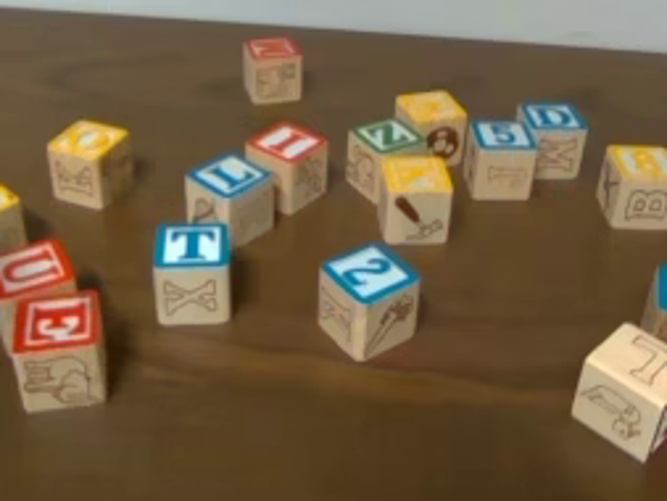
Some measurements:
To land on the block near [636, 373], should the blue-edged cube near [193, 246] move up or down on screen?
[A] up [B] down
Answer:
[B]
To bring the block near [636, 373] to the blue-edged cube near [193, 246], should the robot move it toward the left or the right side of the image?
[A] right [B] left
Answer:
[B]
Is the blue-edged cube near [193, 246] skinnier than 2 cm?
[A] No [B] Yes
Answer:
[A]
